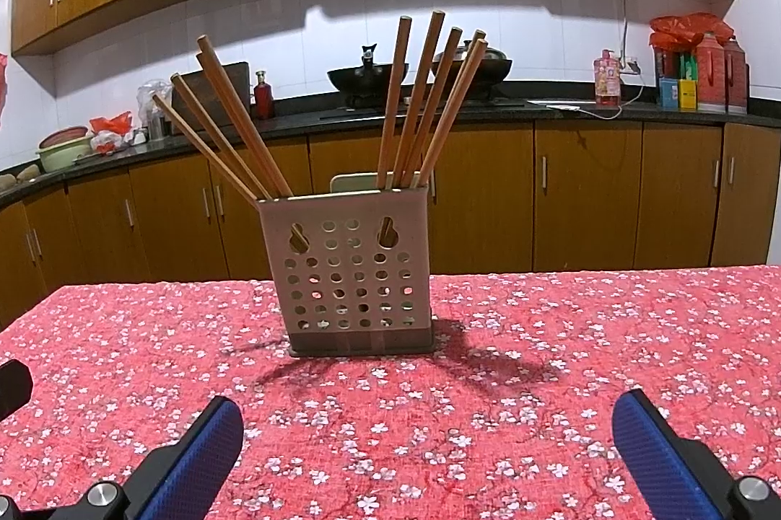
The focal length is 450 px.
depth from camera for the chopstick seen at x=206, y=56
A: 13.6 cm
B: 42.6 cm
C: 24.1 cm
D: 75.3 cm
C
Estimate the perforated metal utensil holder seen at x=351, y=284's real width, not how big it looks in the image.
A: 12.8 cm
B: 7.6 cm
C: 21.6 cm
A
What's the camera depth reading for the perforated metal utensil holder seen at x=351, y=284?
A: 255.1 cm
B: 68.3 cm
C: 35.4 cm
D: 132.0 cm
C
